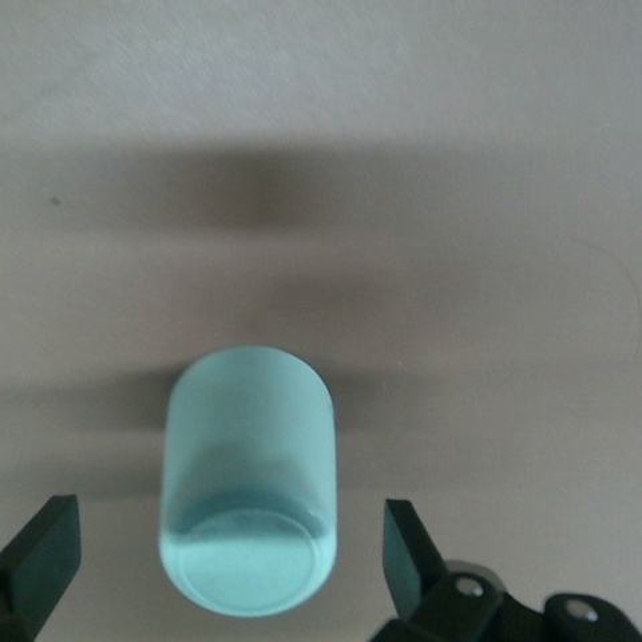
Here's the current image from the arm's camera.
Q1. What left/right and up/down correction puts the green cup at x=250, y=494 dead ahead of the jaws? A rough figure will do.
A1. Go 5 mm to the right and 10 mm up.

